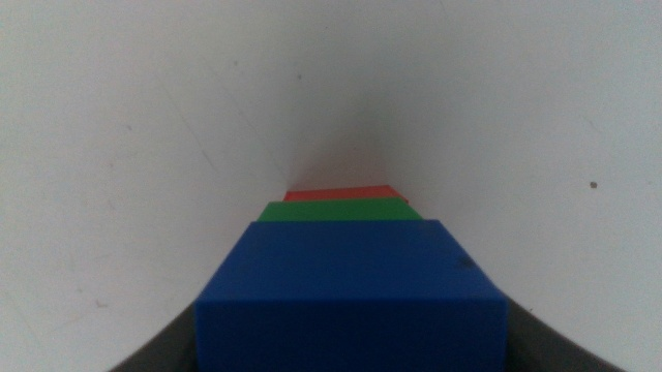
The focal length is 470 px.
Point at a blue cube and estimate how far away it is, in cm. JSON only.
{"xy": [362, 296], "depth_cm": 10.2}
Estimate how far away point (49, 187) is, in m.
0.221
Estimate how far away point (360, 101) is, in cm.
22.1
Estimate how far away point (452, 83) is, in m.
0.221
